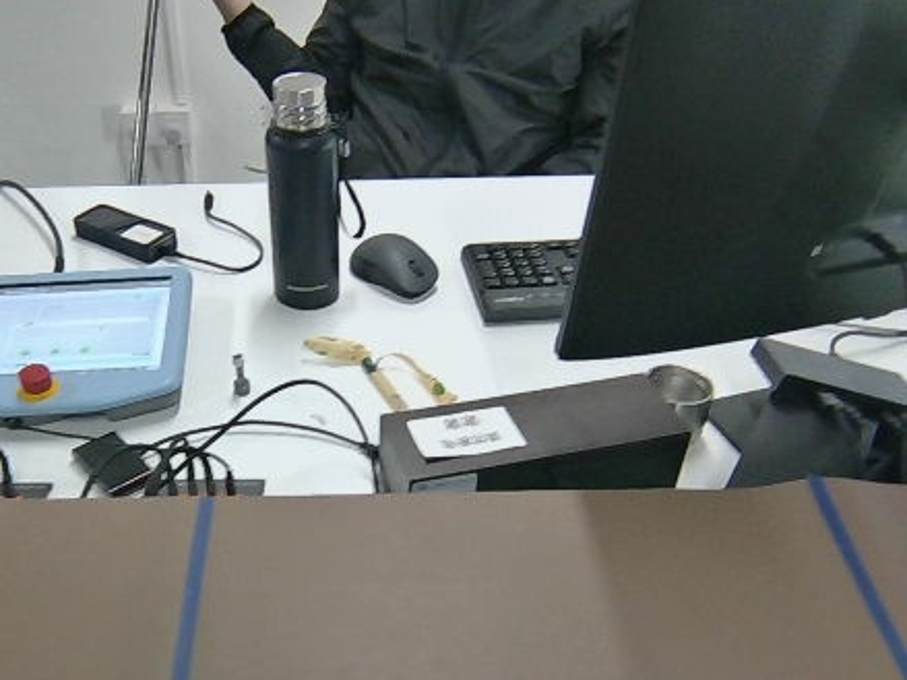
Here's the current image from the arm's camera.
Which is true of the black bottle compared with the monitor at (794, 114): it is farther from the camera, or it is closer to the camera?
Farther.
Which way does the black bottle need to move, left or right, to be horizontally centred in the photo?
Right.
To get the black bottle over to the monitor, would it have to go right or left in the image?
Right.
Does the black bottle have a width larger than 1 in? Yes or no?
Yes.
